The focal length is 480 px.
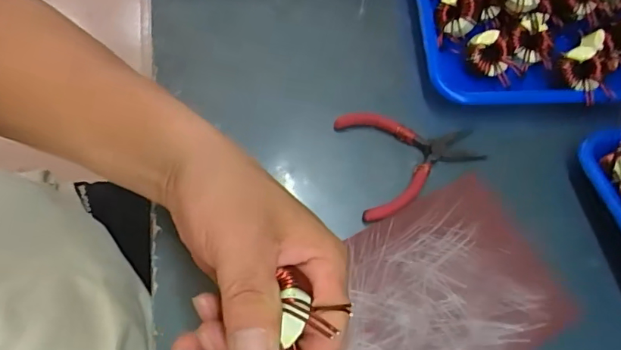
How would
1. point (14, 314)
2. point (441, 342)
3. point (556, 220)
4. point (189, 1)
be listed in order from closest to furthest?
point (14, 314) → point (441, 342) → point (556, 220) → point (189, 1)

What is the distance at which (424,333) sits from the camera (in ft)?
1.12

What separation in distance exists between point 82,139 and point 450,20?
1.069 ft

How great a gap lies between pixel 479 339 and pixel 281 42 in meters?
0.30

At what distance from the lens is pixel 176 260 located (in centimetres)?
35.1

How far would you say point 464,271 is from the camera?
36.3 cm

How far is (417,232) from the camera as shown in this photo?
14.62 inches

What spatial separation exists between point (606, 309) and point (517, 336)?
0.07 metres

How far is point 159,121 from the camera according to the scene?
27.2cm

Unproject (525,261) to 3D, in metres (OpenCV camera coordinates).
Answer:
(0.166, 0.067, 0.371)

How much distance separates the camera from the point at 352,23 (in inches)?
17.81

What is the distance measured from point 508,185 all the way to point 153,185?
281 mm

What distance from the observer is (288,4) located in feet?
1.52

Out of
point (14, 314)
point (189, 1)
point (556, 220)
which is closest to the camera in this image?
point (14, 314)

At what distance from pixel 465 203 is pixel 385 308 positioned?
0.364 ft

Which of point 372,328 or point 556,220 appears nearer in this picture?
point 372,328

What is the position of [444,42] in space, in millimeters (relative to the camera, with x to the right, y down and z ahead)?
(123, -121, 440)

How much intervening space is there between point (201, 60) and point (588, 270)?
1.188 ft

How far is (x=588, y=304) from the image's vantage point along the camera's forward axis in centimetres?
35.4

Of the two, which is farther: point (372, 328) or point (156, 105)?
point (372, 328)

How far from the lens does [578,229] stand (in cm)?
38.2

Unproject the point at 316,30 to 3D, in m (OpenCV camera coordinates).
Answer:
(0.005, -0.136, 0.451)

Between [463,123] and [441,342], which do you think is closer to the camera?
[441,342]
